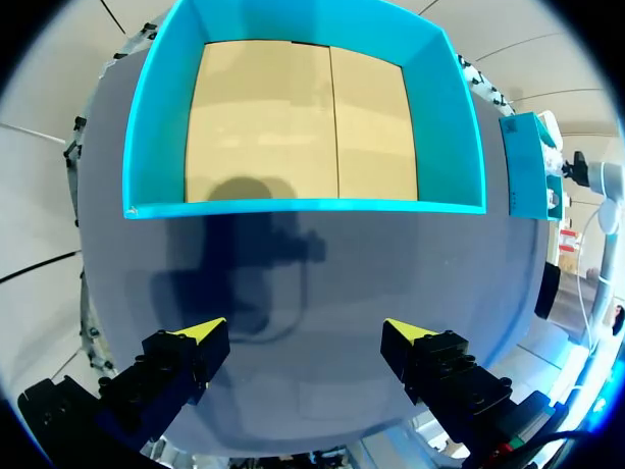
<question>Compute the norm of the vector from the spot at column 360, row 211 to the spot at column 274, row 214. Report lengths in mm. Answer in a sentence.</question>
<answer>Taking depth into account, the spot at column 360, row 211 and the spot at column 274, row 214 are 125 millimetres apart.</answer>
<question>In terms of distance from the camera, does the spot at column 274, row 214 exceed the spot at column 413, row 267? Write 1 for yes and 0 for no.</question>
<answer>0</answer>
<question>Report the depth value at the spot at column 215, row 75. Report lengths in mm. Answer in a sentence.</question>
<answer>The distance between the lens and the spot at column 215, row 75 is 236 millimetres.</answer>
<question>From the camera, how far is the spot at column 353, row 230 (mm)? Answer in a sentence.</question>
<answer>The distance from the camera to the spot at column 353, row 230 is 315 millimetres.</answer>
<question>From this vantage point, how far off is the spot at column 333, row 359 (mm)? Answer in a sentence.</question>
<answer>The spot at column 333, row 359 appears at a camera distance of 337 millimetres.</answer>
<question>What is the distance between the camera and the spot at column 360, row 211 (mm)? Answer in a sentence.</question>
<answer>The spot at column 360, row 211 has a depth from the camera of 315 millimetres.</answer>
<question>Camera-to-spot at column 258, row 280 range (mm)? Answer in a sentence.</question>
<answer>The distance from the camera to the spot at column 258, row 280 is 291 millimetres.</answer>
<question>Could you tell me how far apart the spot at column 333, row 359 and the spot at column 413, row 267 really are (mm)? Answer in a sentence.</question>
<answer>Taking depth into account, the spot at column 333, row 359 and the spot at column 413, row 267 are 216 millimetres apart.</answer>
